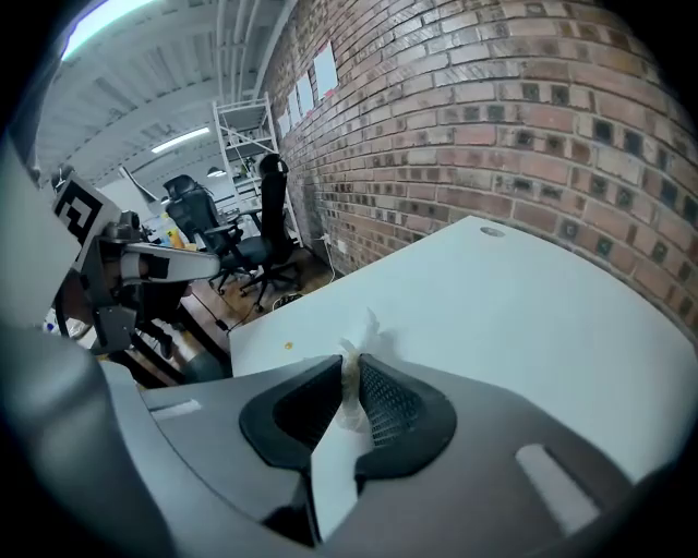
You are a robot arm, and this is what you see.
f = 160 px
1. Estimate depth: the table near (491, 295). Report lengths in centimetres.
16.2 centimetres.
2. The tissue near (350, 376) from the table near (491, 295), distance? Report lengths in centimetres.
roughly 18.6 centimetres
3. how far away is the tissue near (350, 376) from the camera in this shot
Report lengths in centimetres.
About 10.1 centimetres.
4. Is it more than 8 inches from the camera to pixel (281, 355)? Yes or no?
no
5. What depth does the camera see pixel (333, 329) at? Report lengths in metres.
It's roughly 0.157 metres from the lens.
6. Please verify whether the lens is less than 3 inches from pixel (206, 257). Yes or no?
no
